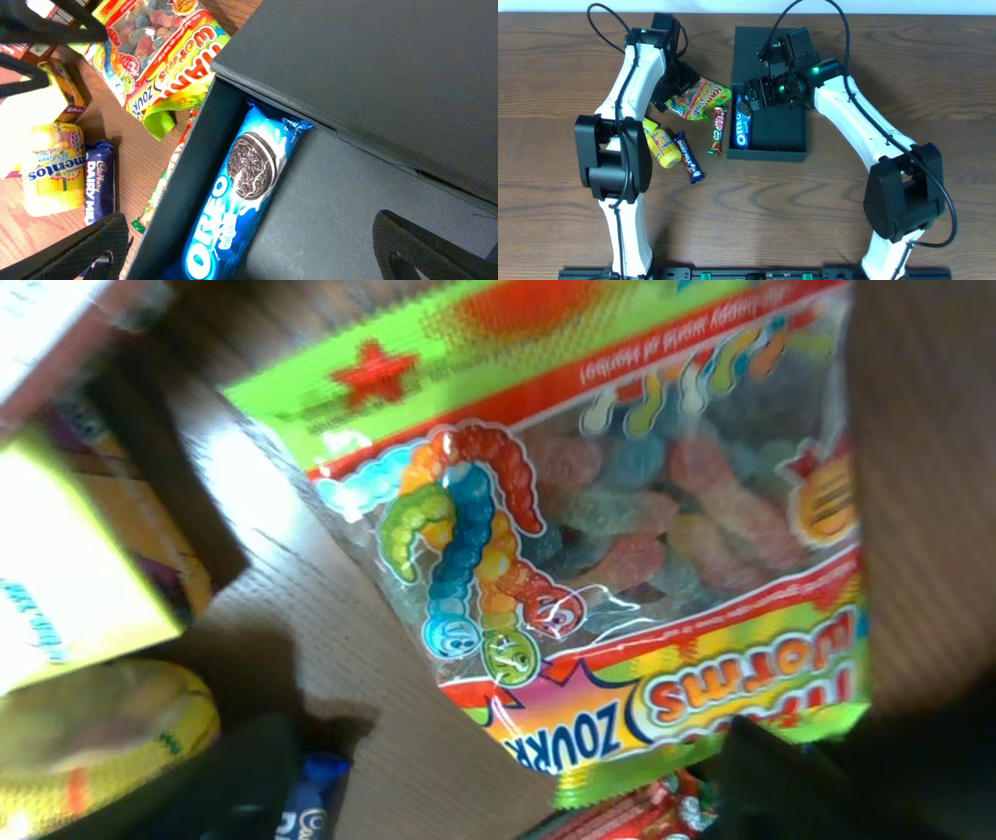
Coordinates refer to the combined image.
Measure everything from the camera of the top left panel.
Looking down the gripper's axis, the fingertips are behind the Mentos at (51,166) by 5.7in.
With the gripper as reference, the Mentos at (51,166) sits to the left.
